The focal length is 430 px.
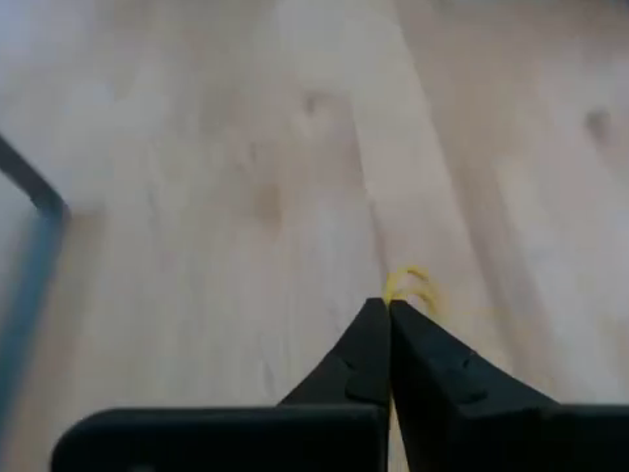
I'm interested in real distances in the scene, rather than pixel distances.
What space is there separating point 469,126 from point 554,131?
0.05 m

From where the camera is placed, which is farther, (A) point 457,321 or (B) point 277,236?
(B) point 277,236

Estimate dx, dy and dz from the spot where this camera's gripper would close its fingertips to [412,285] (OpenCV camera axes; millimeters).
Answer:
(26, 2, 85)

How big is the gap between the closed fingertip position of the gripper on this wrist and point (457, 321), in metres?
0.09

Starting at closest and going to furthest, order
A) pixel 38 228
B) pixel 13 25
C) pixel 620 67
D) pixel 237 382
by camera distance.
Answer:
pixel 237 382
pixel 38 228
pixel 620 67
pixel 13 25

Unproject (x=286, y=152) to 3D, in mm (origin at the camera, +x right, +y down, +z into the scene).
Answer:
(-15, -47, 242)

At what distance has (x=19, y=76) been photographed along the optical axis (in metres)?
0.29

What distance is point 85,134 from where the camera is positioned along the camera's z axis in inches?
10.26

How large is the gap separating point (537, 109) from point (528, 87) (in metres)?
0.02

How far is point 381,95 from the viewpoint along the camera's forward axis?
0.863 ft

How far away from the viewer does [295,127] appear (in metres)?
0.25

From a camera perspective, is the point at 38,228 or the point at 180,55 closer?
the point at 38,228

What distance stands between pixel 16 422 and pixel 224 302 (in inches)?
3.57

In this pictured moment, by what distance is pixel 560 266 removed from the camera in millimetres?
191

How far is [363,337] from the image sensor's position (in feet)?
0.27

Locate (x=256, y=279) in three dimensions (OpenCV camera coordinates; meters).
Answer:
(-0.027, 0.021, 0.201)

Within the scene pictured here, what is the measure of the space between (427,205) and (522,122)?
0.09 metres

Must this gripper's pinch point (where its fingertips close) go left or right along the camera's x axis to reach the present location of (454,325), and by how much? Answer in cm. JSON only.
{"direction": "right", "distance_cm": 4.2}

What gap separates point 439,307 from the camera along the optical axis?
0.611 feet

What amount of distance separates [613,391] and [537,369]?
30 millimetres

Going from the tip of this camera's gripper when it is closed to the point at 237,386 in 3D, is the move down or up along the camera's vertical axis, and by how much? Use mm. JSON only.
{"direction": "down", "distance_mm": 41}

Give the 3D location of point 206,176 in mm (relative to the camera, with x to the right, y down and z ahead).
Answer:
(-58, -32, 237)

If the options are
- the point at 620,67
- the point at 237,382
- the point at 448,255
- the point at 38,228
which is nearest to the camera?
the point at 237,382

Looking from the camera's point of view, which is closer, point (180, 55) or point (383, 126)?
point (383, 126)

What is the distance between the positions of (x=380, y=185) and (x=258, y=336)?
0.328ft

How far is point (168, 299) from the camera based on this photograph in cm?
19.9

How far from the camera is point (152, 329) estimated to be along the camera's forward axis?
19.2 cm
